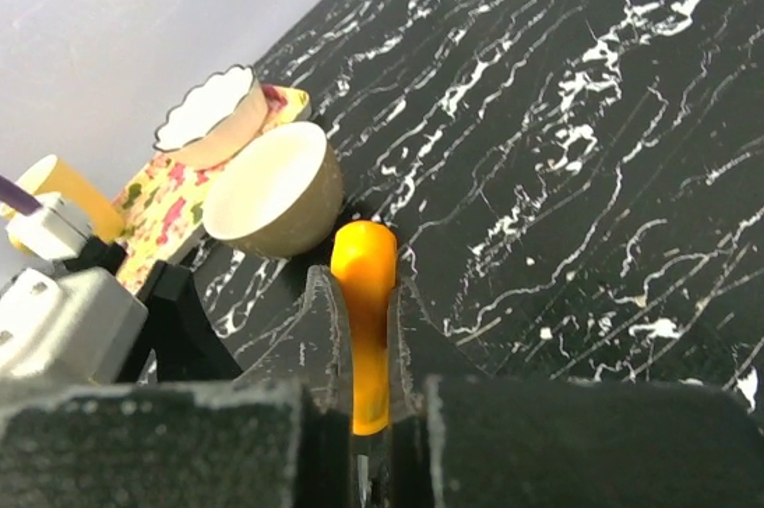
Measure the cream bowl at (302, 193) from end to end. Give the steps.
Actual size ≈ 10.9 cm
Opposite edges: (249, 252), (313, 125)
Size in pixels = √((313 - 249)² + (252 - 125)²) = 142 px
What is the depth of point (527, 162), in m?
0.37
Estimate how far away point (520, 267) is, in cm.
32.0
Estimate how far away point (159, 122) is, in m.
0.75
